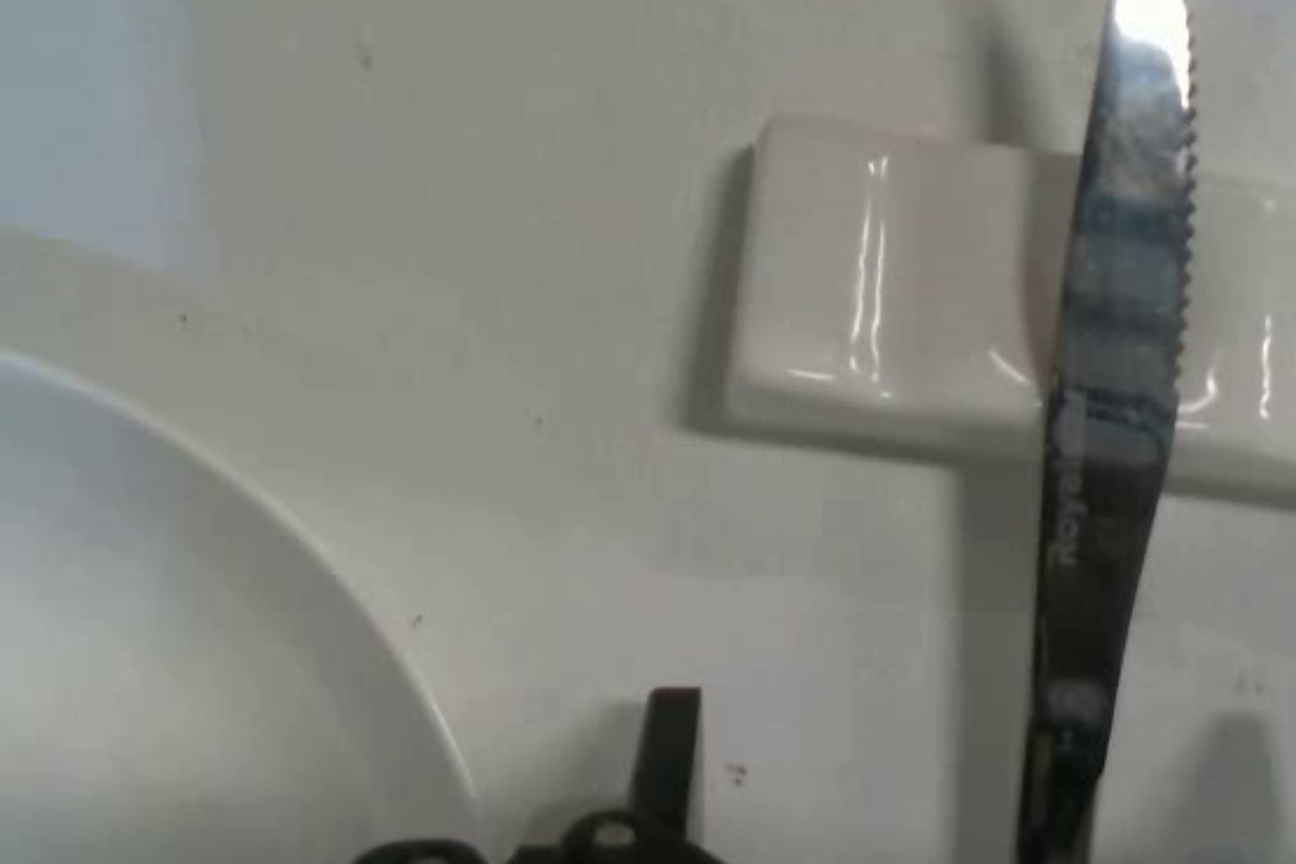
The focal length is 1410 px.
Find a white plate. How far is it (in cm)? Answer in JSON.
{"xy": [216, 727], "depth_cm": 18.2}
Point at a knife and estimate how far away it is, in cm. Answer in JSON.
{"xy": [1112, 393], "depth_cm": 18.6}
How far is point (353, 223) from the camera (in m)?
0.198
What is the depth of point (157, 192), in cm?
19.7
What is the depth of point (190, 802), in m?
0.181
